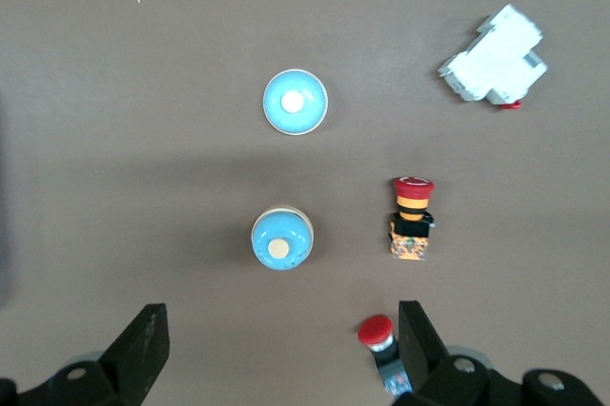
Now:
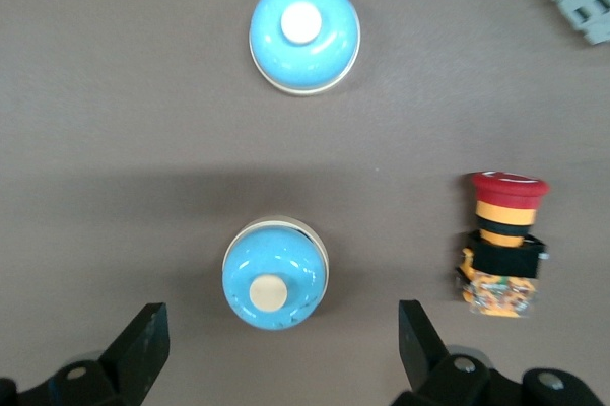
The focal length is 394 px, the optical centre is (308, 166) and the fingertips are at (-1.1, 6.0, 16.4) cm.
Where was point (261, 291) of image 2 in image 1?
[274, 248]
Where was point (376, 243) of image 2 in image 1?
[340, 219]
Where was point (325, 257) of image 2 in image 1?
[310, 229]
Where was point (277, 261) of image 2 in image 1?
[283, 231]
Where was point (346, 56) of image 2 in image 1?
[318, 116]
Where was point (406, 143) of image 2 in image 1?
[356, 161]
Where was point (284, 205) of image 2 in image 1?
[286, 198]
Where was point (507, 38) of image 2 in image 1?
[416, 98]
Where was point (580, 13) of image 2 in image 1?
[454, 85]
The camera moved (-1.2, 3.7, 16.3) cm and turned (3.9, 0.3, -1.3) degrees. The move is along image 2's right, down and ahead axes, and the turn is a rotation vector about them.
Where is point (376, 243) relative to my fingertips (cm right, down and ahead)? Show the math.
In image 1: (340, 219)
Lens distortion: small
Corrected for the turn = (340, 219) rotated by (-3.9, -0.3, 1.3) degrees = (337, 247)
Disparity in x = 337 − 376 = -39 px
Pixels from centre = 337 − 308 = 29 px
Depth = (focal length × move right − pixels from centre × move ahead) ÷ disparity = (394 × (-1.2) − 29 × 16.3) ÷ (-39) = (-472.8 − 472.7) ÷ (-39) = -945.5 ÷ (-39) = 24.2 cm
Right of the camera = (x − centre x) × depth ÷ focal length = (376 − 308) × 24.2 ÷ 394 = 4.2 cm
Down from the camera = (y − centre y) × depth ÷ focal length = (243 − 166) × 24.2 ÷ 394 = 4.7 cm
Offset = (right, down, depth) − fingertips = (4.2, 4.7, 24.2) − (-1.1, 6.0, 16.4) = (5.3, -1.3, 7.8) cm
Would closing now pinch that exact spot? no
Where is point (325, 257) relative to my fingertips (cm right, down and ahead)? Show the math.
In image 1: (310, 229)
Lens distortion: small
Corrected for the turn = (310, 229) rotated by (-3.9, -0.3, 1.3) degrees = (306, 257)
Disparity in x = 306 − 325 = -19 px
Pixels from centre = 306 − 308 = -2 px
Depth = (focal length × move right − pixels from centre × move ahead) ÷ disparity = (394 × (-1.2) − (-2) × 16.3) ÷ (-19) = (-472.8 − (-32.6)) ÷ (-19) = -440.2 ÷ (-19) = 23.2 cm
Right of the camera = (x − centre x) × depth ÷ focal length = (325 − 308) × 23.2 ÷ 394 = 1.0 cm
Down from the camera = (y − centre y) × depth ÷ focal length = (257 − 166) × 23.2 ÷ 394 = 5.4 cm
Offset = (right, down, depth) − fingertips = (1.0, 5.4, 23.2) − (-1.1, 6.0, 16.4) = (2.1, -0.6, 6.8) cm
Would closing now pinch that exact spot? no
